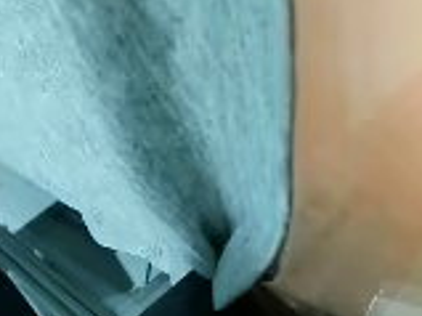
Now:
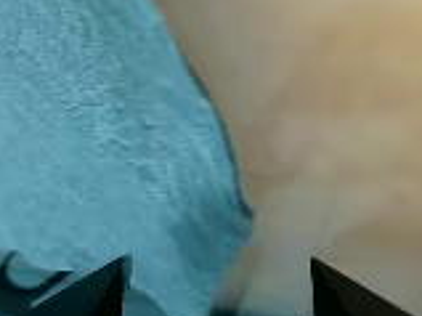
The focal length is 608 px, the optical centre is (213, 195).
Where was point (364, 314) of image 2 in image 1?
on the gripper
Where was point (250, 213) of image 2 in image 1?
moved
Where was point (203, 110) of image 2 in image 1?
moved
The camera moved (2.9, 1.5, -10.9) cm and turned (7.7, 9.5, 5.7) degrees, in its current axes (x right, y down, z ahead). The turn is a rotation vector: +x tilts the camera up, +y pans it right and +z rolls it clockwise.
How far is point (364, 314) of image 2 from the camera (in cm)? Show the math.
Match in image 1: it moves with the camera, so can't triangulate
Depth by eye ≈ 12.9 cm
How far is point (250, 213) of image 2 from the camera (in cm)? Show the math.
Match in image 1: it moved, so can't triangulate
Depth by eye ≈ 24.1 cm
